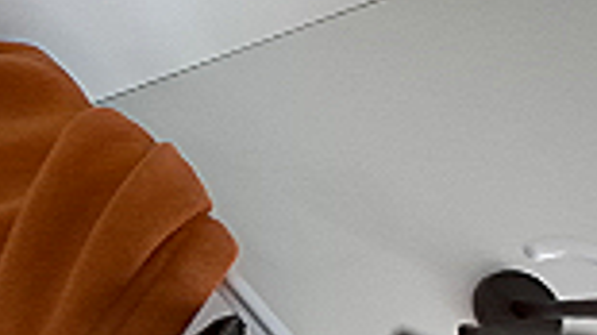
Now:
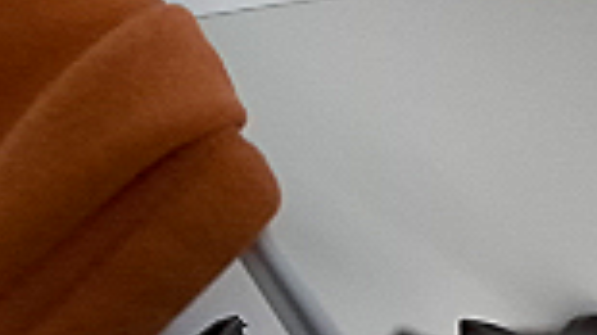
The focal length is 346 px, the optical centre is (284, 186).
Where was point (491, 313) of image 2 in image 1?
[422, 289]
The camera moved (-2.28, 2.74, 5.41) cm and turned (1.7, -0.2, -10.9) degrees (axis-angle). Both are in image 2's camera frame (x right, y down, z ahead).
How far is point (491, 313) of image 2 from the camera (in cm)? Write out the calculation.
Same point in image 1: (422, 289)
Lens distortion: small
With the camera's turn undone = (422, 289) rotated by (-1.7, 0.2, 10.9) degrees = (402, 325)
Shift in x = 402 − 491 = -89 px
Pixels from centre = 402 − 284 = 118 px
Depth = (focal length × move right − pixels from centre × move ahead) ÷ shift = (346 × (-2.28) − 118 × 5.41) ÷ (-89) = (-788.88 − 638.38) ÷ (-89) = -1427.26 ÷ (-89) = 16.0 cm
